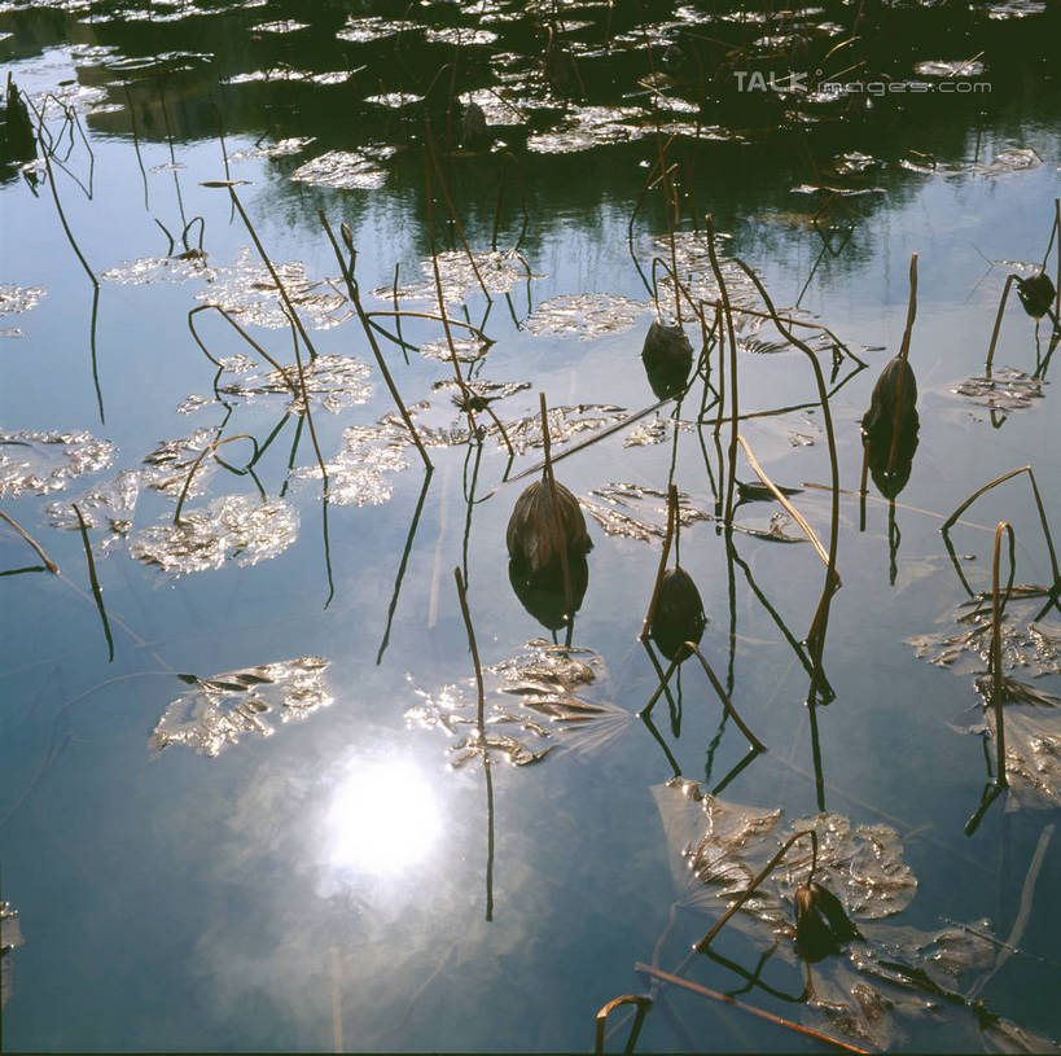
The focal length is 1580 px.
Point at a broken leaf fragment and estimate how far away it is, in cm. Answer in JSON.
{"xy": [241, 705], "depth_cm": 256.0}
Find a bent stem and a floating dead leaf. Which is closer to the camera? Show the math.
Bent stem: pixel (372, 338), depth ≈ 307.7 cm
Floating dead leaf: pixel (527, 706), depth ≈ 251.3 cm
Comparison: 251.3 < 307.7
Closer: floating dead leaf
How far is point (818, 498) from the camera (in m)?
2.97
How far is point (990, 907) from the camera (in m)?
2.15
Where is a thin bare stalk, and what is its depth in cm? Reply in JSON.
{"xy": [996, 645], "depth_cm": 228.4}
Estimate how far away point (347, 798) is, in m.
2.40
